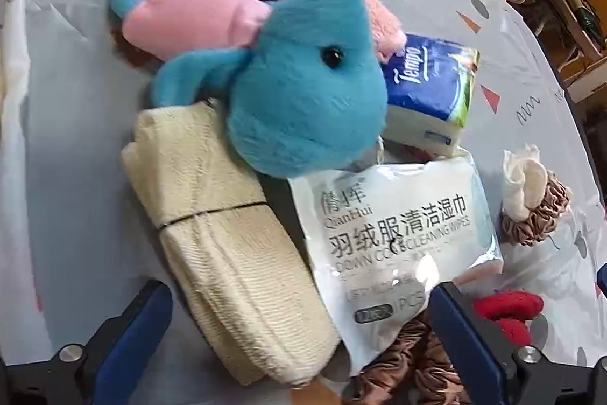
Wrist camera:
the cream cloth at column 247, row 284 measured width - 4.2 centimeters
